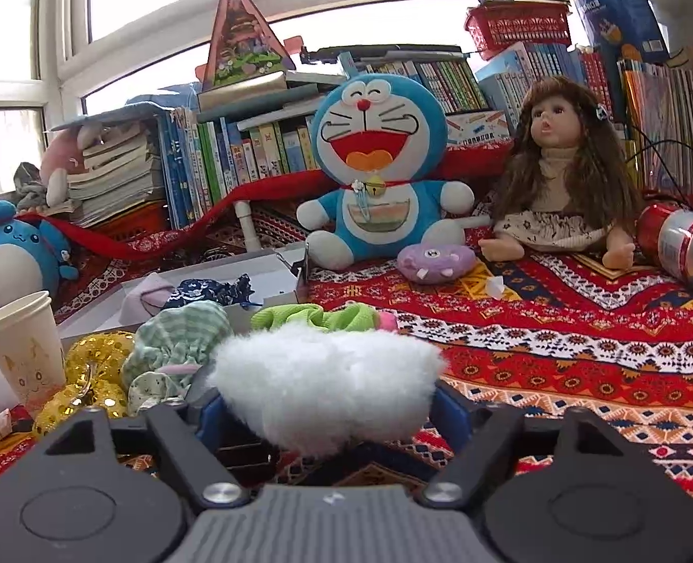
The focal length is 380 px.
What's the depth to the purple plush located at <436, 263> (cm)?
35.9 centimetres
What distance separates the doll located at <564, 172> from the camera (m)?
0.382 metres
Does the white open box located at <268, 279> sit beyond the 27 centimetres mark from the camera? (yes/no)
yes
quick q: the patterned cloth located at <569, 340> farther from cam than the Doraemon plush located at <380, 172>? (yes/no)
no
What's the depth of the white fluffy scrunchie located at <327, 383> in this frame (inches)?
4.4 inches
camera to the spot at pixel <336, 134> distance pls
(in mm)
434 millimetres
